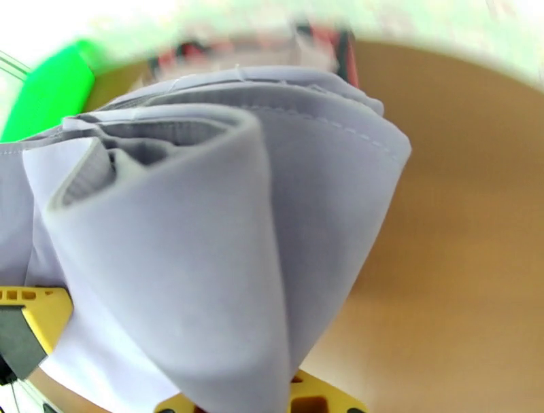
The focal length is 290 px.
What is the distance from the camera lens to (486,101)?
0.849 feet

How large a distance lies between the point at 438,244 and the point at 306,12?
365mm

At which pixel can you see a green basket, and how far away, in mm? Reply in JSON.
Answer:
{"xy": [54, 88], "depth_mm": 331}

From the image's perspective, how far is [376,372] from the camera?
25.4cm

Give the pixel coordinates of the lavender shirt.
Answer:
(203, 237)

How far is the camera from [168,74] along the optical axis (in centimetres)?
33.2

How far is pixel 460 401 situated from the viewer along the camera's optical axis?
21.8 centimetres

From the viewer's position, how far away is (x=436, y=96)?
10.97 inches

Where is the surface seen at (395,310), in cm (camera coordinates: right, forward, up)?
(13.4, 26.1, -8.8)

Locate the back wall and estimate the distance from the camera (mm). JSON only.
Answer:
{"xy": [273, 47], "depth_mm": 304}

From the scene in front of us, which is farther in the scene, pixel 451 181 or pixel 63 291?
pixel 451 181

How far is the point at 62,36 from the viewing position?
1.185ft

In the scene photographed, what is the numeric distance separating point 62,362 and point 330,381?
0.255m

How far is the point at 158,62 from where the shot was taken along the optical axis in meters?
0.360

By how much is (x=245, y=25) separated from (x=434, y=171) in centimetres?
35.7

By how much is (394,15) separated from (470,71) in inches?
5.34

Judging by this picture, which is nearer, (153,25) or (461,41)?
(461,41)

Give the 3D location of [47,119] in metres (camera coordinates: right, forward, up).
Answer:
(-0.361, 0.339, 0.174)

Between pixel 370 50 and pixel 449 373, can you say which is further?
pixel 370 50

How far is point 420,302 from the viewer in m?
0.255
